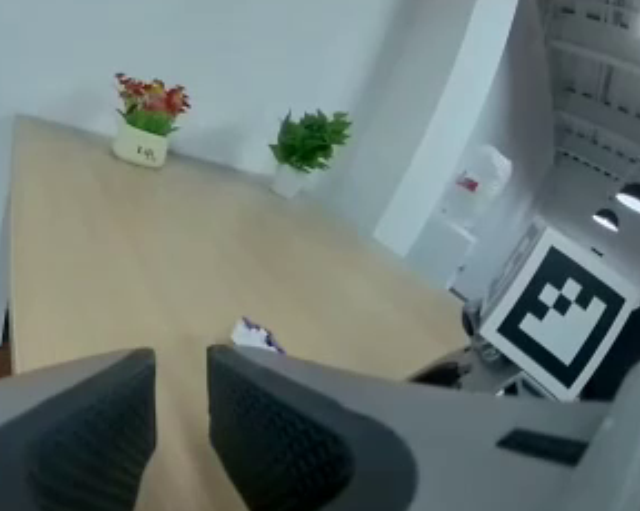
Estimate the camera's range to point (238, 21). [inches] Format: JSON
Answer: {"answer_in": 38.3}
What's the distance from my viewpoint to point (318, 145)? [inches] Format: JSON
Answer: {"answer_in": 39.8}
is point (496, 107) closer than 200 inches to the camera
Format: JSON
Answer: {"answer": true}
